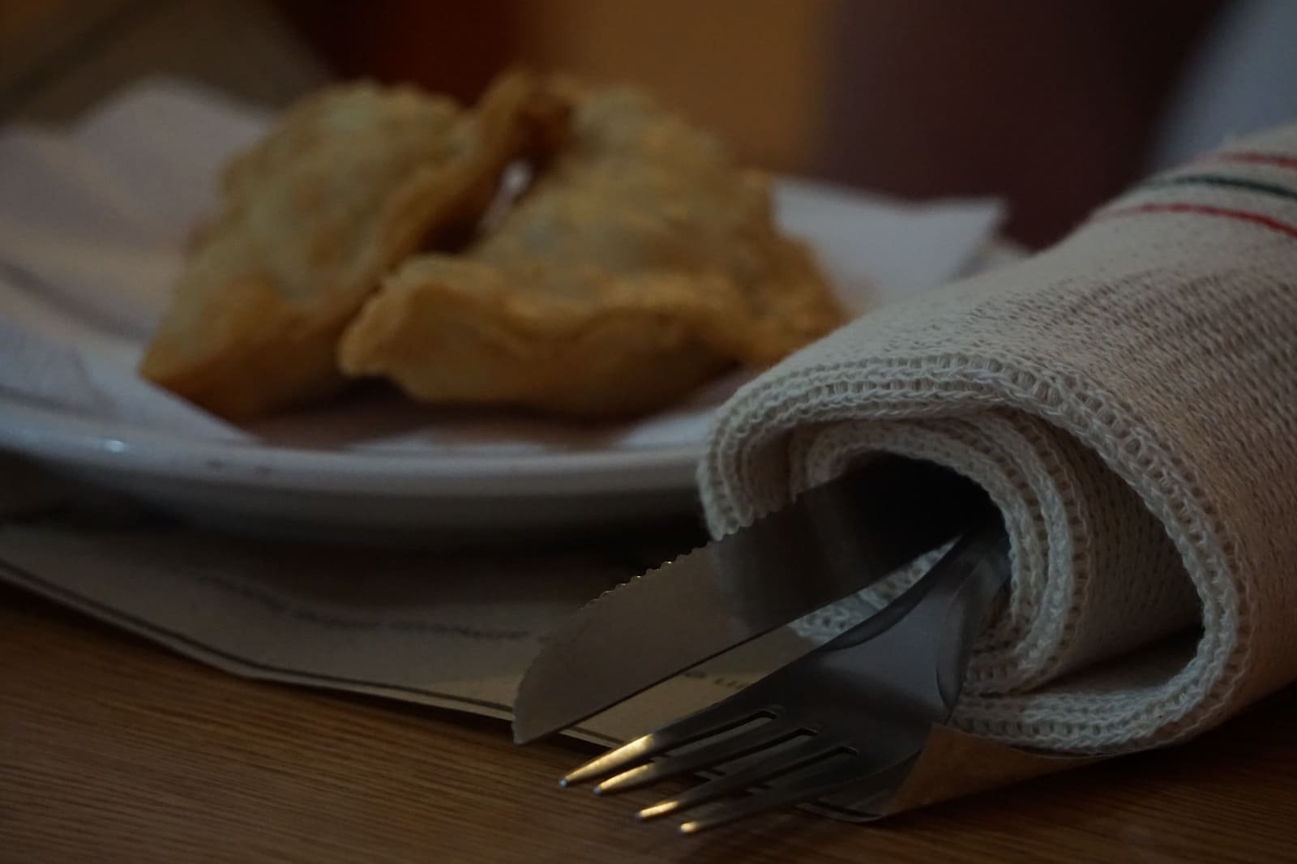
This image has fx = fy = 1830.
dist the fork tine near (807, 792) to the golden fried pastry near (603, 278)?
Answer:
14.9 cm
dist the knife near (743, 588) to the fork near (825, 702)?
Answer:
2.1 cm
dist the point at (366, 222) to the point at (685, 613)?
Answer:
17.2 cm
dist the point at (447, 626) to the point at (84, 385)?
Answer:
9.3 cm
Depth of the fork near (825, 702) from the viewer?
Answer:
26.9 cm
